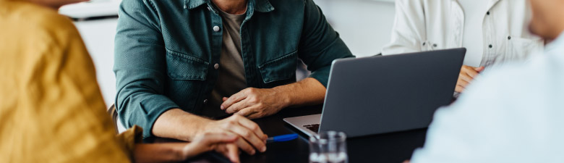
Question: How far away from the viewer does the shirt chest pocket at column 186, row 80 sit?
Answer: 6.7 feet

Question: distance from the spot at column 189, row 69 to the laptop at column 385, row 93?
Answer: 1.9 feet

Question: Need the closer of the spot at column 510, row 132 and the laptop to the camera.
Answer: The spot at column 510, row 132

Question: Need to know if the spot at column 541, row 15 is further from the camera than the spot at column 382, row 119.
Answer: No

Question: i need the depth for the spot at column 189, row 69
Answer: 6.7 feet

